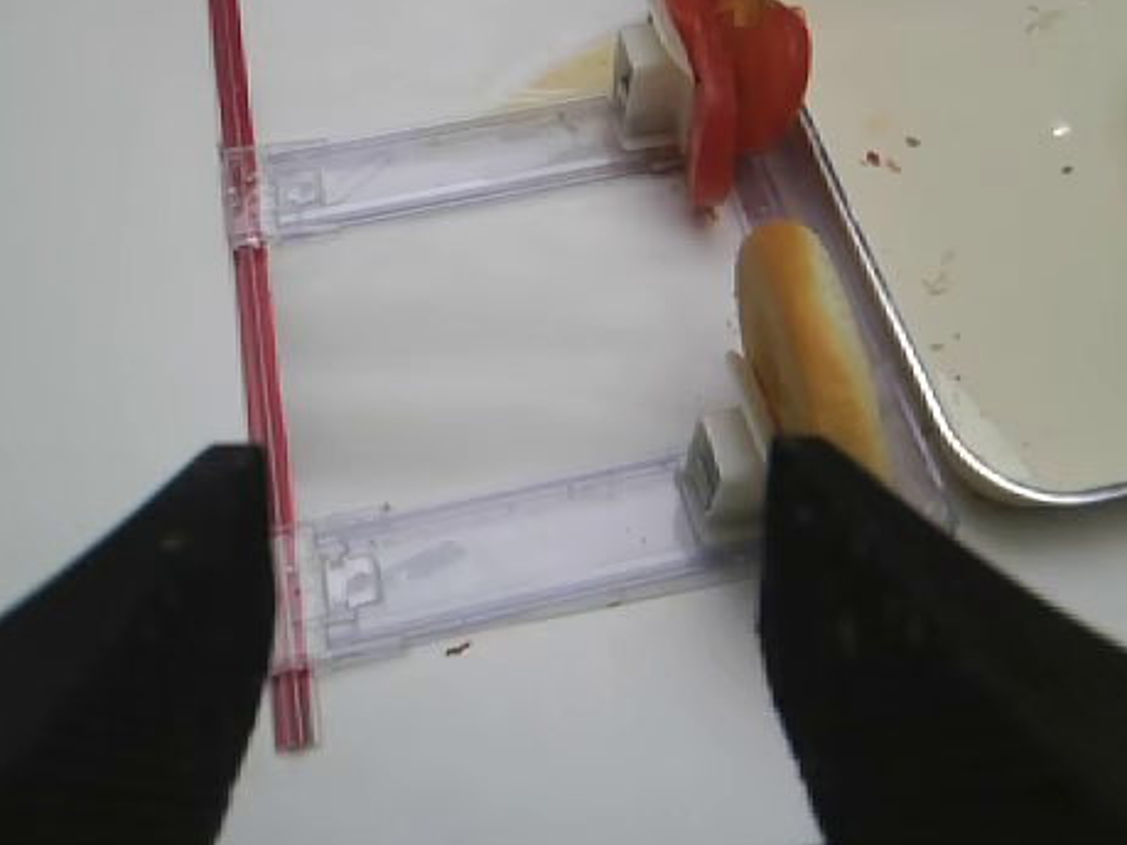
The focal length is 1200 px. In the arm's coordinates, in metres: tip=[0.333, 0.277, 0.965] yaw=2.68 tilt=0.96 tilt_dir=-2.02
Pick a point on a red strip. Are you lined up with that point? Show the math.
Red strip: pixel (259, 342)
Where the gripper would land if it went straight down: (521, 835)
Error right in the picture ≈ -0.080 m
Error up in the picture ≈ 0.139 m
Picture right, in the arm's axes = (cos(yaw), sin(yaw)) = (cos(2.68), sin(2.68)) = (-0.895, 0.445)
Picture up, in the arm's axes = (-sin(yaw), cos(yaw)) = (-0.445, -0.895)
Move = error right * picture right + error up * picture up = -0.080 * (-0.895, 0.445) + 0.139 * (-0.445, -0.895) = (0.010, -0.160) m
New position = tip + move = (0.333, 0.277) + (0.010, -0.160) = (0.343, 0.117) m
Length of the move = sqrt(0.010^2 + (-0.160)^2) = 0.160 m
Lined up (within 0.02 m)? 0.160 >= 0.02, so no
